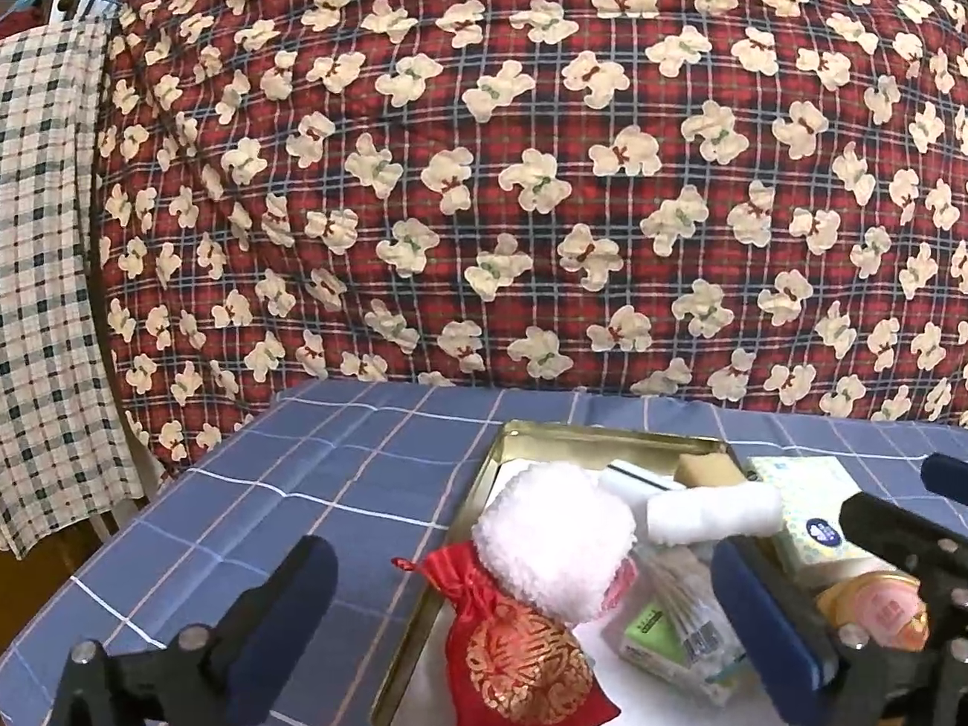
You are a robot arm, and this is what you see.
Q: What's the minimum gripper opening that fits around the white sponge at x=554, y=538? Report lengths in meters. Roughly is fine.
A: It measures about 0.07 m.
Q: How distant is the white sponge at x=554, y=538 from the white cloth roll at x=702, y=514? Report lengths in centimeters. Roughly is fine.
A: Looks like 10 cm.
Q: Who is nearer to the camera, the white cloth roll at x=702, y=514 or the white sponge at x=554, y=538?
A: The white sponge sits closer.
